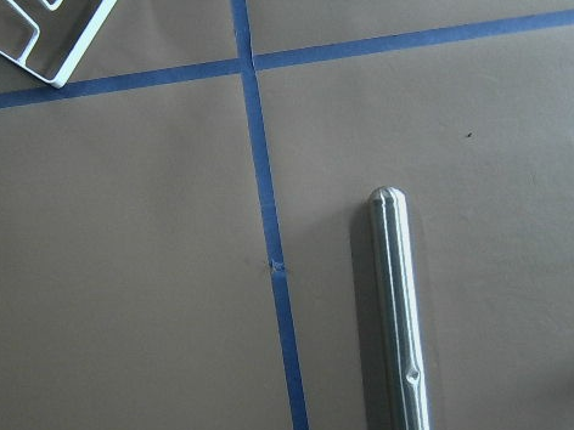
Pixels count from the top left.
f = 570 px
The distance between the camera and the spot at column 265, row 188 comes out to 0.370 metres.
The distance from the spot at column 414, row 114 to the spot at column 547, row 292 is 0.146 metres.
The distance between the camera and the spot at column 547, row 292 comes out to 0.376 metres.
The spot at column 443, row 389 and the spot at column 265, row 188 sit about 0.175 metres from each other.
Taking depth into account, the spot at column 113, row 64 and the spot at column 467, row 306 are 0.280 metres apart.
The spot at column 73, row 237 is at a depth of 0.363 metres.
